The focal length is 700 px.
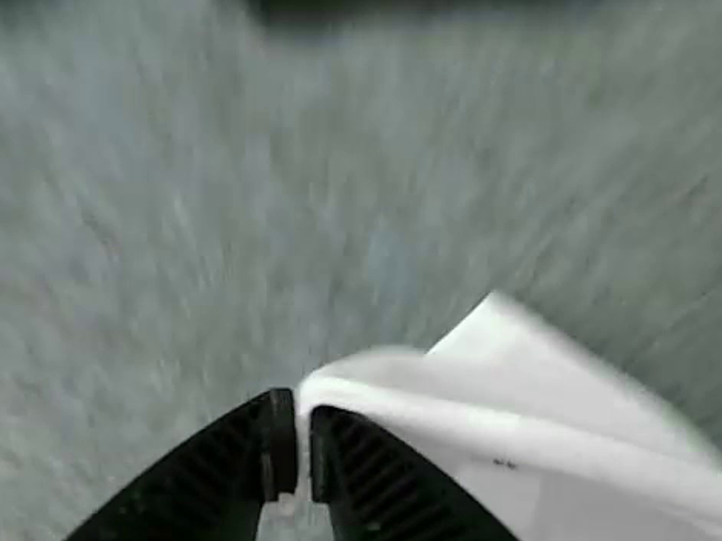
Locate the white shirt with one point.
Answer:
(575, 459)

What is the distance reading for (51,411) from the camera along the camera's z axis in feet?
0.781

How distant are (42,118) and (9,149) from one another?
0.016m

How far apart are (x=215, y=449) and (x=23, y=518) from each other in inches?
6.62

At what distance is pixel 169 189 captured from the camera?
0.781ft

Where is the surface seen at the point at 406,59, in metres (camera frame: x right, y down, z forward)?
(0.015, -0.069, 0.234)

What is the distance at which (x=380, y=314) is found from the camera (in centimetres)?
23.3

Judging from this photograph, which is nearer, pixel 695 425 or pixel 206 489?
pixel 206 489

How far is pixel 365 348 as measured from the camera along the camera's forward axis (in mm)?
233

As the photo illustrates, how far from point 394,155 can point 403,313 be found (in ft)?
0.172

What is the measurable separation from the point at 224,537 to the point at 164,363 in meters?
0.152

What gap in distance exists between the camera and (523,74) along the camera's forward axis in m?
0.233

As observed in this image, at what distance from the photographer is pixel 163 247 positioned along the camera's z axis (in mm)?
238

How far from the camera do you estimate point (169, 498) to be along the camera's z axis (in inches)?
3.80

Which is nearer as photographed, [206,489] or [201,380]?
[206,489]

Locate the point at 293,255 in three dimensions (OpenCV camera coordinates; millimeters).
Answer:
(-23, -5, 235)

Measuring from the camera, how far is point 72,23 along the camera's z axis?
0.240m
